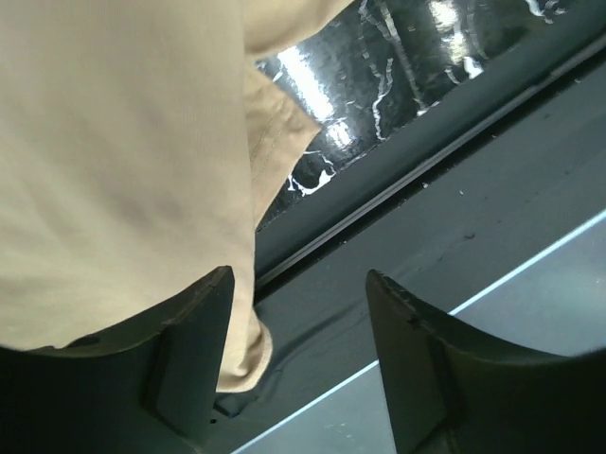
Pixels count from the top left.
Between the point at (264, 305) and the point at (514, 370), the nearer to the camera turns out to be the point at (514, 370).
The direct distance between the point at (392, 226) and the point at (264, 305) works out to 10.0 centimeters.
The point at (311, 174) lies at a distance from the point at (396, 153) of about 5.3 centimeters.
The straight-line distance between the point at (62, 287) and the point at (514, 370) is 19.5 centimeters.
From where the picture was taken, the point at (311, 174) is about 21.0 centimeters away.
